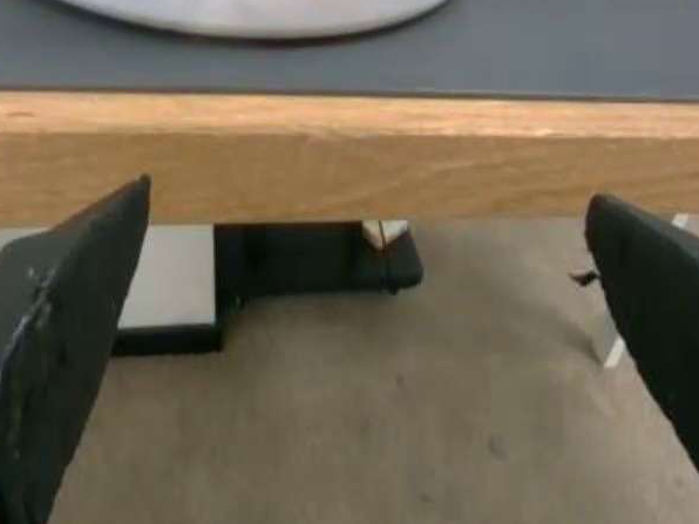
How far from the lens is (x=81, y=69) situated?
13.9 cm

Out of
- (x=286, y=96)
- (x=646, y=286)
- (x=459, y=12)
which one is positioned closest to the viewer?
(x=646, y=286)

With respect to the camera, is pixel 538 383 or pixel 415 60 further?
pixel 538 383

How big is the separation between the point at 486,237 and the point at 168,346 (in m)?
0.77

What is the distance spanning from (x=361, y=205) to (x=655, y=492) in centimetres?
104.8

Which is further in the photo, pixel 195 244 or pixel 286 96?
pixel 195 244

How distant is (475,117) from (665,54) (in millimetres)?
87

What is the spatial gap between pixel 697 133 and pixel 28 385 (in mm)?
172

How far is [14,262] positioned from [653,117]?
0.16m

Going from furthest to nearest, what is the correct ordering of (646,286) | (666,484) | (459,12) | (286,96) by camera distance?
1. (666,484)
2. (459,12)
3. (286,96)
4. (646,286)

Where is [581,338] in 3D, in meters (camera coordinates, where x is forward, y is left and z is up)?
(1.237, -0.484, -0.117)

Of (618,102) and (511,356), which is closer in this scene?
(618,102)

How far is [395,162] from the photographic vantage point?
0.15 m

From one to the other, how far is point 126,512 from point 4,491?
0.88 meters

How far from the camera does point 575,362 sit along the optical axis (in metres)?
1.19

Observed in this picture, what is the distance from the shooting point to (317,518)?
0.90 meters

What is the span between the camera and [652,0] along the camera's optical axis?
0.23m

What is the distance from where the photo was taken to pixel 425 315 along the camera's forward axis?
1213mm

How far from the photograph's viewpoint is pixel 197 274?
102.9 centimetres

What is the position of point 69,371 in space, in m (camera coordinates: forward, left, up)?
(0.092, 0.046, -0.013)

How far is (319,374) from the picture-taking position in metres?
1.07

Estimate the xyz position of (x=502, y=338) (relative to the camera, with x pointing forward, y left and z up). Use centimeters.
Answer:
(120.1, -31.1, -11.4)

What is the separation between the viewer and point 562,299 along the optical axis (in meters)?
1.31
